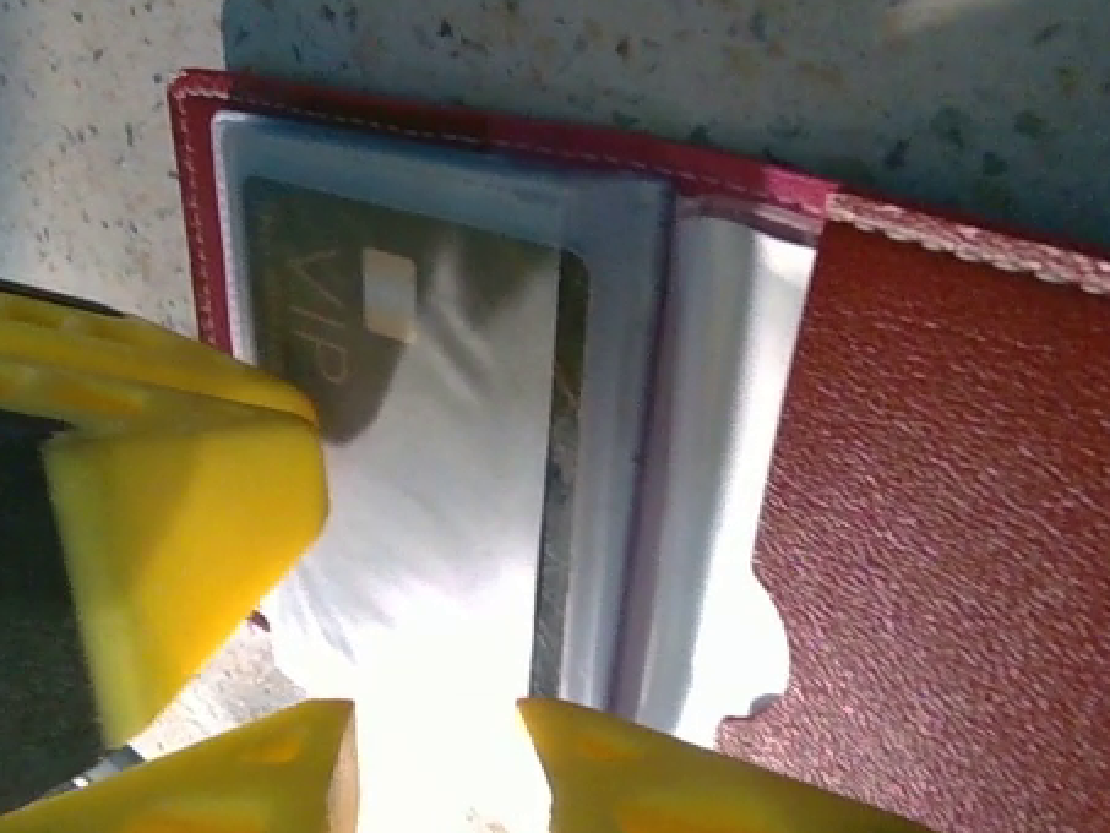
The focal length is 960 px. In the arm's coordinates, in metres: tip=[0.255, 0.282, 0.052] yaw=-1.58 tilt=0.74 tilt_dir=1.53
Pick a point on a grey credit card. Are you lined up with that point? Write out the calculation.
Grey credit card: at (430, 331)
Going straight down, the gripper lands at: (617, 590)
Offset right in the picture ≈ -0.027 m
Offset up in the picture ≈ 0.027 m
Picture right, in the arm's axes = (cos(yaw), sin(yaw)) = (cos(-1.58), sin(-1.58)) = (-0.009, -1.000)
Picture up, in the arm's axes = (-sin(yaw), cos(yaw)) = (1.000, -0.009)
Move = offset right × picture right + offset up × picture up = -0.027 × (-0.009, -1.000) + 0.027 × (1.000, -0.009) = (0.027, 0.027) m
New position = tip + move = (0.255, 0.282) + (0.027, 0.027) = (0.282, 0.309) m
Distance to move = √(0.027² + 0.027²) = 0.038 m
Lined up (within 0.02 m)? 0.038 ≥ 0.02, so no
